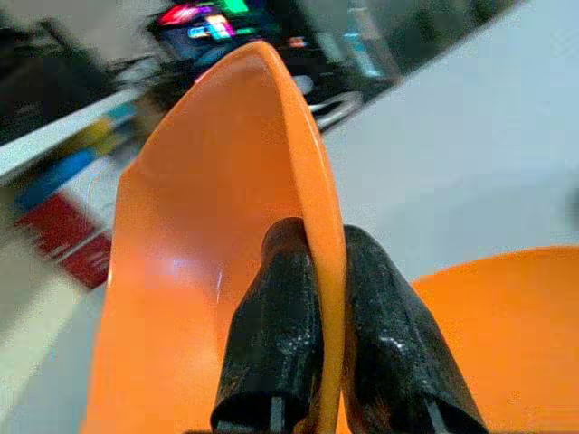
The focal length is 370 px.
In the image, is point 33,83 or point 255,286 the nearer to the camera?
point 255,286

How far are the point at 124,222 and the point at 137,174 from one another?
0.094ft

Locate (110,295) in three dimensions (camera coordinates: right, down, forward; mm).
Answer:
(-98, 45, 197)

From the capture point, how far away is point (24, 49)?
0.908 m

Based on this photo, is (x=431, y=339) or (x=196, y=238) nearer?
(x=431, y=339)

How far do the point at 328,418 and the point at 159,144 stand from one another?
0.491 ft

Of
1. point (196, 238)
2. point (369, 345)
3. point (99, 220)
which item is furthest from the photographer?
point (99, 220)

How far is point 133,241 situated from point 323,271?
0.163 meters

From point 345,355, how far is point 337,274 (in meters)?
0.015

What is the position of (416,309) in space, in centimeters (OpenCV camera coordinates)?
(2.2, 1.7, 6.3)

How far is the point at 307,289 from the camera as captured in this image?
6.3 cm

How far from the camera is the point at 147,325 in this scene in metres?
0.193

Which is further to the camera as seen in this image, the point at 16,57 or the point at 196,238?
the point at 16,57

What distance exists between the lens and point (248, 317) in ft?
0.201

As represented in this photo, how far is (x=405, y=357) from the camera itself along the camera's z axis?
5.7cm

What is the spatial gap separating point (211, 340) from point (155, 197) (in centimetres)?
8.1

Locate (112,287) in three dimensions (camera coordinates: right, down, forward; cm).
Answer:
(-9.7, 4.2, 19.8)

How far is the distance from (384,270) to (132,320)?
0.170 metres

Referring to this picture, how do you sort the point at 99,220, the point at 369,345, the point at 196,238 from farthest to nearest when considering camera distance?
the point at 99,220 → the point at 196,238 → the point at 369,345

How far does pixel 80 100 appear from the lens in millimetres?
877

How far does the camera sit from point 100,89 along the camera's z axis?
3.084 feet

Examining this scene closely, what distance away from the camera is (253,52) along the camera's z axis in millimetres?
111

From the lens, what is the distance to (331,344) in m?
0.066
